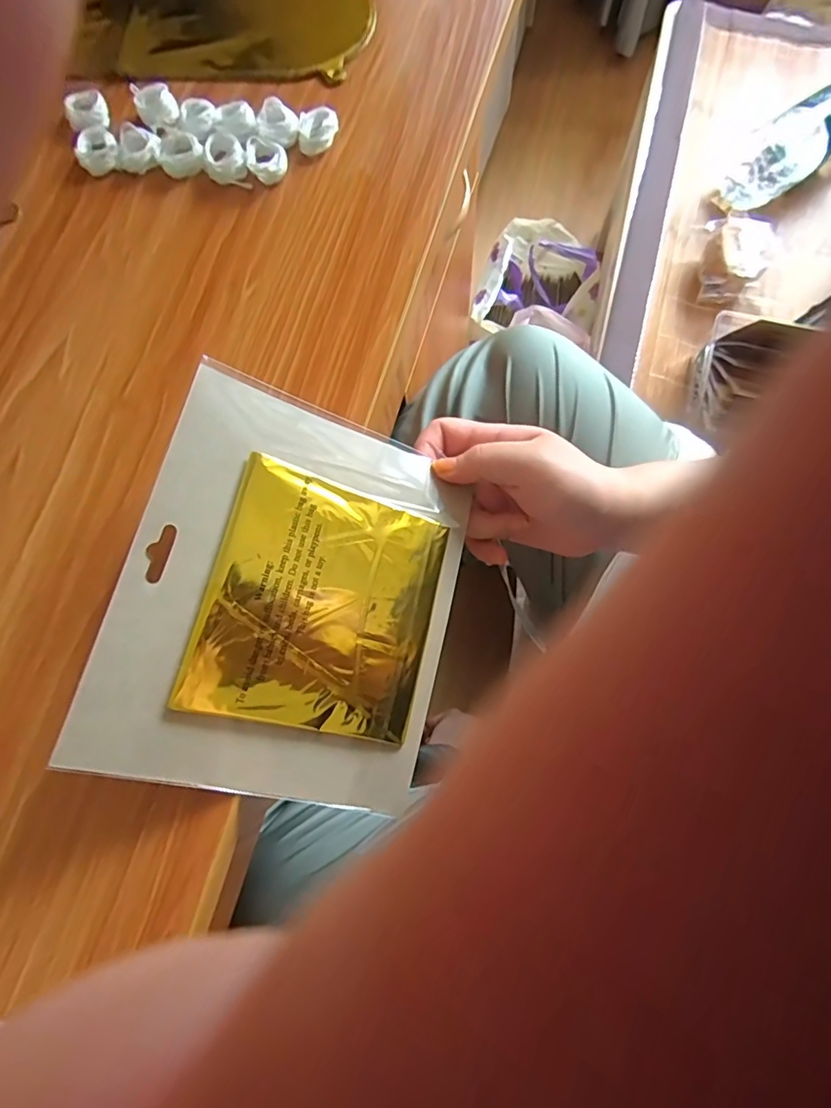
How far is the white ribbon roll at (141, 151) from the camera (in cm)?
35.9
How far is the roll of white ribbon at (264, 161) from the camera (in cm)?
35.4
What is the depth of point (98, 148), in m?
0.357
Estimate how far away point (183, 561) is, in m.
0.264
